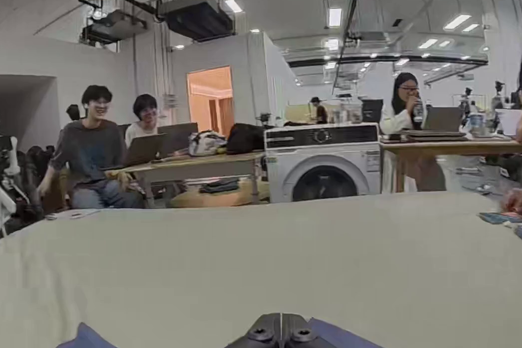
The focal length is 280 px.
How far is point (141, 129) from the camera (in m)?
2.230
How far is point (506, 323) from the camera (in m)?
0.312
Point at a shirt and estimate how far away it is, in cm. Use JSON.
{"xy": [91, 151], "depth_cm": 170.2}
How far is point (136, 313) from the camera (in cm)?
44.1
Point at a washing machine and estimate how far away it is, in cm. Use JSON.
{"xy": [327, 159], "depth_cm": 142.2}
